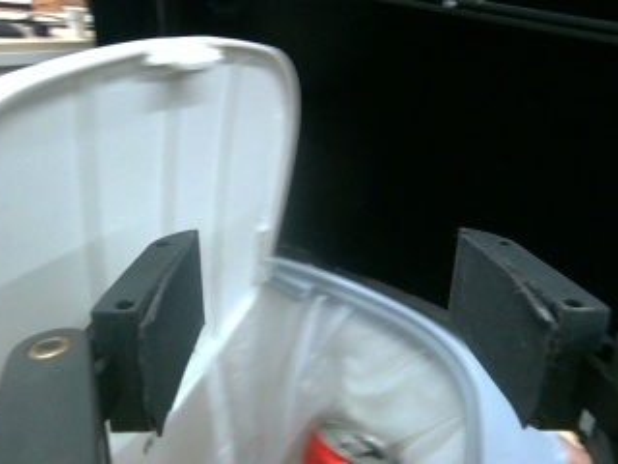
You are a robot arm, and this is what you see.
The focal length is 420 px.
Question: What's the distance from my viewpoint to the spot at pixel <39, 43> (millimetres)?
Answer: The camera is 1309 mm from the spot at pixel <39, 43>.

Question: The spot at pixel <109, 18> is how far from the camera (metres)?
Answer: Roughly 1.129 m.

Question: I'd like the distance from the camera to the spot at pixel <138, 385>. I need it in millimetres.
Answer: About 72 mm.

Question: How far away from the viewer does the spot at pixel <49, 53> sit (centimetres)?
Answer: Roughly 134.8 cm.

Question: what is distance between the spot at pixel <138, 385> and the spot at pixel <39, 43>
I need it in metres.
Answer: 1.630 m

